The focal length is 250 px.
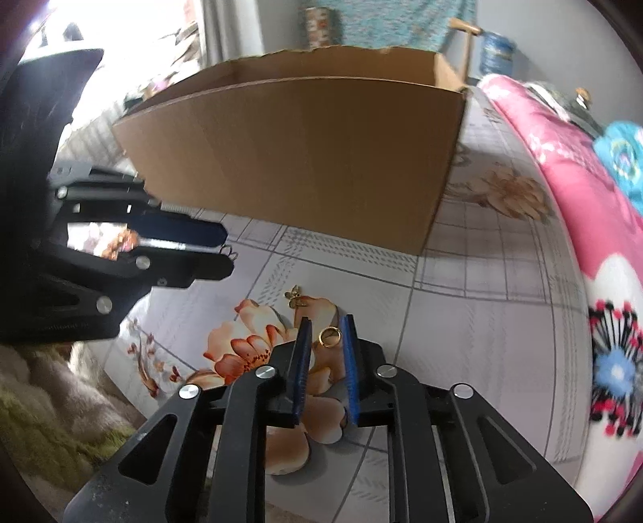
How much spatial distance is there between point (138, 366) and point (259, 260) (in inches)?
4.89

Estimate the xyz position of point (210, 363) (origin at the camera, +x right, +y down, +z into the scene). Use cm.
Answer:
(-7.2, 6.1, 13.0)

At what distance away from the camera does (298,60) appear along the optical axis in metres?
0.243

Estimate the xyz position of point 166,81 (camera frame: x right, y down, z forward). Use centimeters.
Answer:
(-113.7, -128.6, 108.1)

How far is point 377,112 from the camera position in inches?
3.56

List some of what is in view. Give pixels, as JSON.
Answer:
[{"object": "gold ring", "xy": [329, 337]}]

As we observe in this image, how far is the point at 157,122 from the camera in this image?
5.03 inches

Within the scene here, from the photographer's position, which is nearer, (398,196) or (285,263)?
(398,196)

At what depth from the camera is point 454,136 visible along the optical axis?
3.42 inches

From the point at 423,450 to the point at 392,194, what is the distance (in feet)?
0.388

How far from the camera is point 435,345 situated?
0.410ft

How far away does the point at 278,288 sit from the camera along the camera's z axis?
0.158 metres

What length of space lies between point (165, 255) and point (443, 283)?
0.158m

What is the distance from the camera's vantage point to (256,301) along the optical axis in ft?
0.504

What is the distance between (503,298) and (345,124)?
136 mm

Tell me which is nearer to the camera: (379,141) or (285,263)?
(379,141)

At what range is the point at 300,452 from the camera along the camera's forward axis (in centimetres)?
10.0
